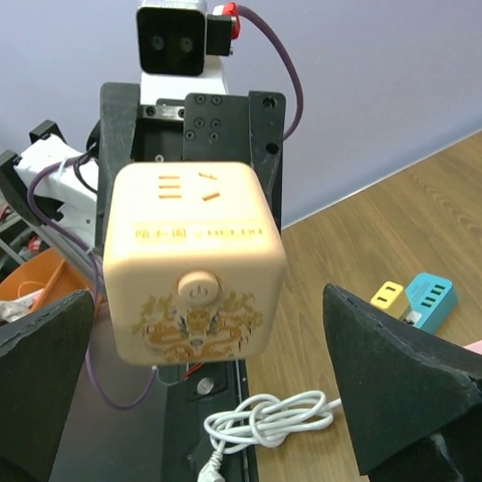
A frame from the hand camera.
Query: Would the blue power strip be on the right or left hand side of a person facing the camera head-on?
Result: left
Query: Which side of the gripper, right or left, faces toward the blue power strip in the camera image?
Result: right
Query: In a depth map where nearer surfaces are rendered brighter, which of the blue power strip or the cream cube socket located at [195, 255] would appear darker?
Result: the blue power strip
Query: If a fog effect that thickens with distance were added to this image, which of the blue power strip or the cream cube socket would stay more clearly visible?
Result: the cream cube socket
